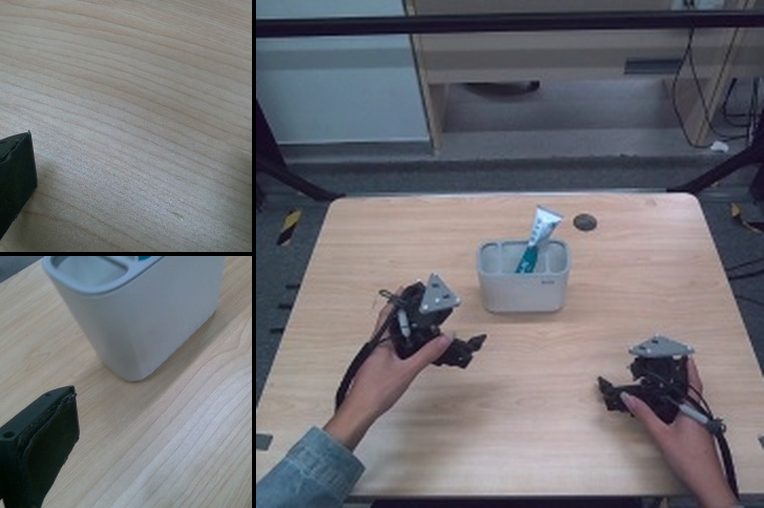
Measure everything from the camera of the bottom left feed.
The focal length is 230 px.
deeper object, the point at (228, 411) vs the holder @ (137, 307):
the point at (228, 411)
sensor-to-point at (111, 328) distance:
6.6 inches
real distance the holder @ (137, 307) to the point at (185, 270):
2.0 inches
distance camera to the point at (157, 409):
8.2 inches
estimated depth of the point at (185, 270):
6.5 inches
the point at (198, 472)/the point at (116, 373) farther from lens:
the point at (116, 373)
